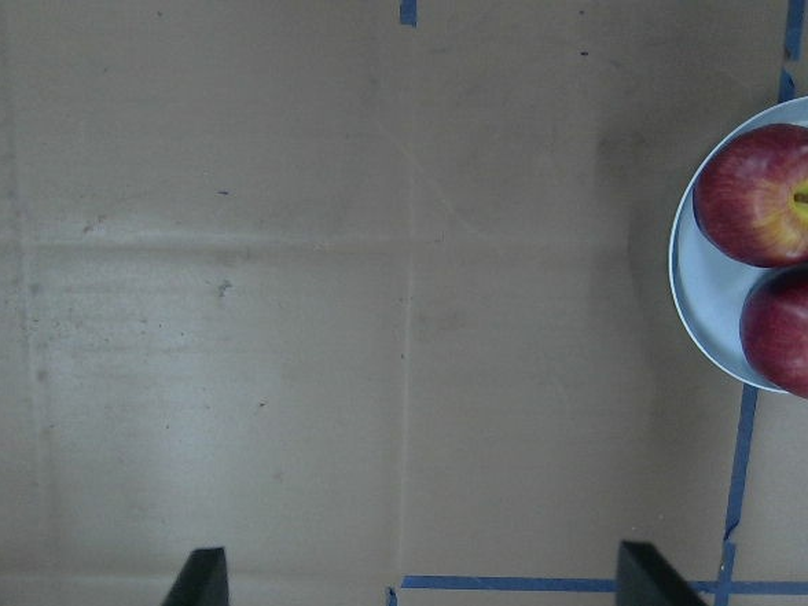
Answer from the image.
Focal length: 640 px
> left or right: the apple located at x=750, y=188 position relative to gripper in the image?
right
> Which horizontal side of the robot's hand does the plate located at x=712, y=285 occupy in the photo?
right
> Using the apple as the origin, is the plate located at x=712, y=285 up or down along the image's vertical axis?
down
